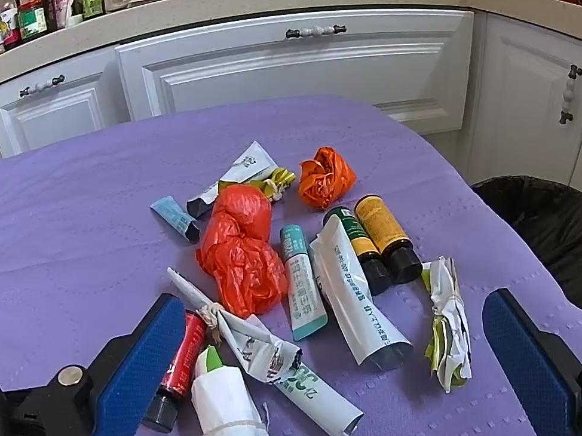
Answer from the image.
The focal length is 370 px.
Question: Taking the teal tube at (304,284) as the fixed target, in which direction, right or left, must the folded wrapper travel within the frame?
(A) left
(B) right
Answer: A

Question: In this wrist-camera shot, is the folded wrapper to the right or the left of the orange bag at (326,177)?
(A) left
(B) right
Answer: B

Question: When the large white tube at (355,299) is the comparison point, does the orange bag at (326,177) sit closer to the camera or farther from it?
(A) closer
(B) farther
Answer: B

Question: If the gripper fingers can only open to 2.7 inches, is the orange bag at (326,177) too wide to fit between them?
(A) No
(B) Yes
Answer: A

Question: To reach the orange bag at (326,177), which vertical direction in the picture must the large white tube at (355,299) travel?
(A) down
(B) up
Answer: B

